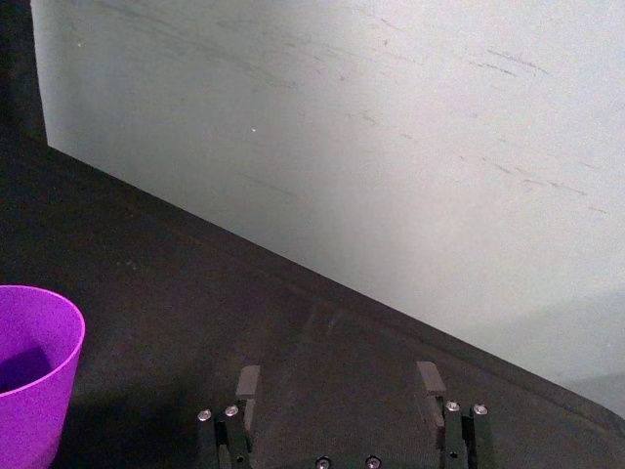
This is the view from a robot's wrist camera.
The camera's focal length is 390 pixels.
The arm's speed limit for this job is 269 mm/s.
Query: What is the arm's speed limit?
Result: The arm's speed limit is 269 mm/s.
Query: What's the spatial distance between the point at 561,318 and the cup located at 34,370, in meters?
Result: about 0.733 metres
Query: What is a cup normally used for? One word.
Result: Drinking
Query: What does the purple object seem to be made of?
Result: It seems to be made of plastic.
Query: Would you say the cup located at 34,370 sits under 0.4 metres away from the camera? (Y/N)
Result: Y
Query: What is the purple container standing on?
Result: The purple container is standing on the dark surface.
Query: What is the distance between the point at 399,420 and the point at 30,341, measured point to point, in meters?
Result: about 0.249 metres
